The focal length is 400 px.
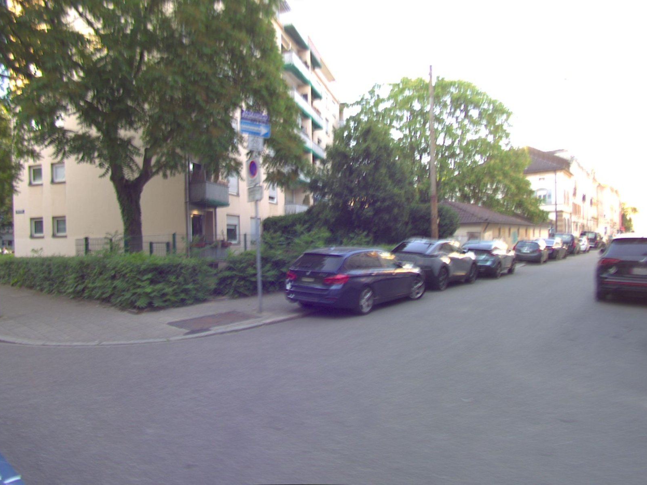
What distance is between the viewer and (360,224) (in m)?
19.7

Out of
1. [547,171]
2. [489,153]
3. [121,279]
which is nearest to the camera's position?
[121,279]

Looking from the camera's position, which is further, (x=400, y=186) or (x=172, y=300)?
(x=400, y=186)

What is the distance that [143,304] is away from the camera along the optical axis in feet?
29.4

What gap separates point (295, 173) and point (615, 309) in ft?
32.3

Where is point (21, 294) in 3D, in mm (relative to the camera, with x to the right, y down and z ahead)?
(-9469, 1570, 12139)

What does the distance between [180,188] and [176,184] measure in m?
0.33

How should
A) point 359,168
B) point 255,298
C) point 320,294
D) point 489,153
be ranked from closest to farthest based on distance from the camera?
1. point 320,294
2. point 255,298
3. point 359,168
4. point 489,153

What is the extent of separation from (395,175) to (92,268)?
13.7 meters

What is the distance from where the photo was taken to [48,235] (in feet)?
67.5

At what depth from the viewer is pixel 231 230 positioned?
24031 millimetres

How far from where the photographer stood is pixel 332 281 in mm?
8248

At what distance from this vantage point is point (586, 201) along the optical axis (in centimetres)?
7164

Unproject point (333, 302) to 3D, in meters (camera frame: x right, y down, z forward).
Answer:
(0.19, 1.19, 8.30)

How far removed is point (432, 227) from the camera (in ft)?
66.7

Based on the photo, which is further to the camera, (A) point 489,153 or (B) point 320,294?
(A) point 489,153

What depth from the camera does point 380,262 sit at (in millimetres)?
9565

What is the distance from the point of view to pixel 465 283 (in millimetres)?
13971

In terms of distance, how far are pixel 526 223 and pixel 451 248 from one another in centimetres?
2732

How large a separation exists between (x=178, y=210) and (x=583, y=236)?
127 ft

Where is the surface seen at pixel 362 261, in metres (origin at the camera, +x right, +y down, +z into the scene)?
(0.84, 0.41, 8.81)

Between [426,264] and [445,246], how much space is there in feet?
4.23

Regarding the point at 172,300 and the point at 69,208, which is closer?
the point at 172,300
